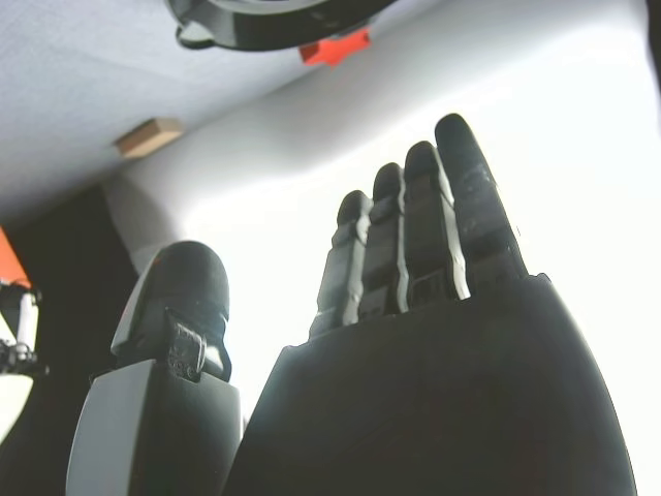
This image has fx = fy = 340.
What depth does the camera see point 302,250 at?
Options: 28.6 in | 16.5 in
16.5 in
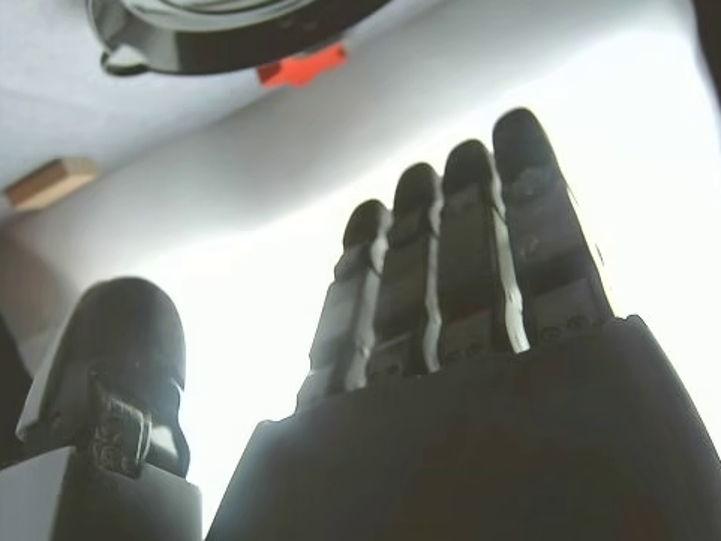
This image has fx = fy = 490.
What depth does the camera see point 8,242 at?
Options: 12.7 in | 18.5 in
18.5 in
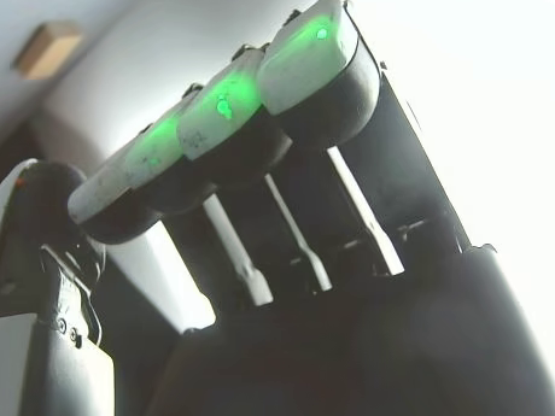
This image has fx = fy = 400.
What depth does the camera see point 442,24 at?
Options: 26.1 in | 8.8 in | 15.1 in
15.1 in
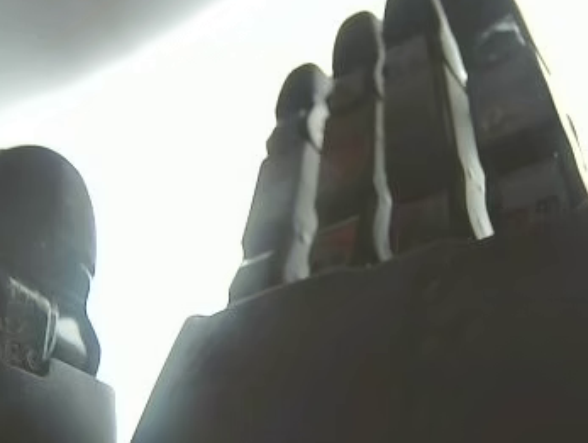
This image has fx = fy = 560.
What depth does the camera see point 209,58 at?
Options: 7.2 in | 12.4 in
12.4 in
